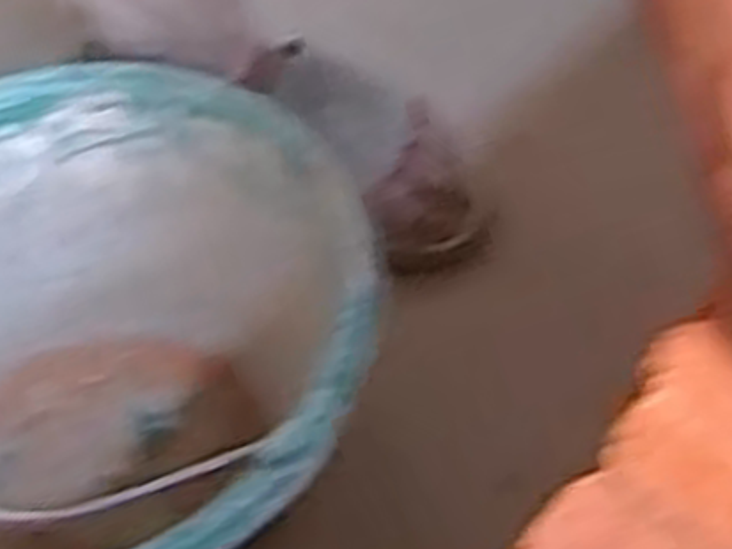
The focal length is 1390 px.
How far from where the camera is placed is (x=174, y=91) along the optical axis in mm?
674

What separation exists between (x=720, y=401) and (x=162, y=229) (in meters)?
0.413

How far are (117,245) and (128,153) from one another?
5.5cm

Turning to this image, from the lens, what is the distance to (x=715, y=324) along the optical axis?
358mm

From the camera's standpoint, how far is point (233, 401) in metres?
0.741

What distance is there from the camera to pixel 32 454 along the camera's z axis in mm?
756

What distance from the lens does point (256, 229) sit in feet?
2.299

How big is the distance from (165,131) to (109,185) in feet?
0.155

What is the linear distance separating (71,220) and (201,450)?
0.445 ft

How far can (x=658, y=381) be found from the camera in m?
0.358

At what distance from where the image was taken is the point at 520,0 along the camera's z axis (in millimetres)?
1658

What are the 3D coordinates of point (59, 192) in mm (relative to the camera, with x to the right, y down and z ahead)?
(-153, -41, 696)

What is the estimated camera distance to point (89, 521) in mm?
718

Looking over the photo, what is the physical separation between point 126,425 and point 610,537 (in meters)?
0.424

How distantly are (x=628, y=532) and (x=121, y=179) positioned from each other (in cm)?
39.2

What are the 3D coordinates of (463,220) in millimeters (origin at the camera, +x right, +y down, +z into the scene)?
(57, -32, 820)

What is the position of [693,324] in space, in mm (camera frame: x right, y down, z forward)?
(84, 13, 360)

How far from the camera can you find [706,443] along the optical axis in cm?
34.8
